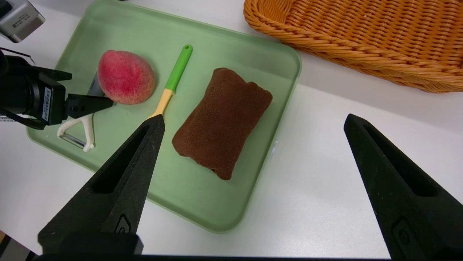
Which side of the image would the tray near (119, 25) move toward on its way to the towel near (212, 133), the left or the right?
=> right
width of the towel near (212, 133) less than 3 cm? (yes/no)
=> No.
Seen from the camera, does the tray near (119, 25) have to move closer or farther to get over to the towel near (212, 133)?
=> closer
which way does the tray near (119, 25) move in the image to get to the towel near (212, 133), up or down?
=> down
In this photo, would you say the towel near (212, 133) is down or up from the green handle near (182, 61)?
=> down
